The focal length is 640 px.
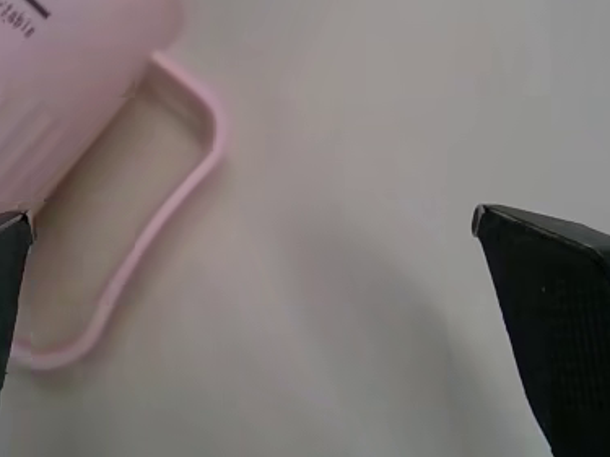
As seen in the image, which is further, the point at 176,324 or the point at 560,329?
the point at 176,324

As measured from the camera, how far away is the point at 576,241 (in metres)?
0.08

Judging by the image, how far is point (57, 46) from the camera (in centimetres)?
11.6

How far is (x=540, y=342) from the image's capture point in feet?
0.29

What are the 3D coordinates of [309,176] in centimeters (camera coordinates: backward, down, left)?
(-16.5, -1.4, -0.1)

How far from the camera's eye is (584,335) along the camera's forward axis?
79 millimetres

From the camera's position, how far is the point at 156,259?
156 mm

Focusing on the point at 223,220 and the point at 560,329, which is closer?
the point at 560,329

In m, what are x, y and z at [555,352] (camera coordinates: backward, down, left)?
(-0.084, 0.015, -0.031)

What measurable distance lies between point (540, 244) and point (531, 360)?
0.02m

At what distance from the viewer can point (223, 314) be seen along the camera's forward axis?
0.500ft

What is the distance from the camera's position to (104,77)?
0.13 m

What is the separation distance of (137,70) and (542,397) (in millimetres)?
99

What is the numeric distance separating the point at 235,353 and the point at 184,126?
0.06 m

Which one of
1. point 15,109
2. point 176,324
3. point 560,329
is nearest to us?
point 560,329

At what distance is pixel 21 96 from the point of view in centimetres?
11.5

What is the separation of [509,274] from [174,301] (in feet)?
0.27

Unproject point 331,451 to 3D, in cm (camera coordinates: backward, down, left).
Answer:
(-13.8, 4.6, -0.5)

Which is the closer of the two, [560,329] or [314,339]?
[560,329]

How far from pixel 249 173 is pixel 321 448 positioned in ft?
0.22

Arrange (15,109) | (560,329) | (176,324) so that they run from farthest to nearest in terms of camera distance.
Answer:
(176,324) → (15,109) → (560,329)

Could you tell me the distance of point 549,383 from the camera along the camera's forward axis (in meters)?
0.09

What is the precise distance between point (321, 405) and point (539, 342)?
2.54 inches
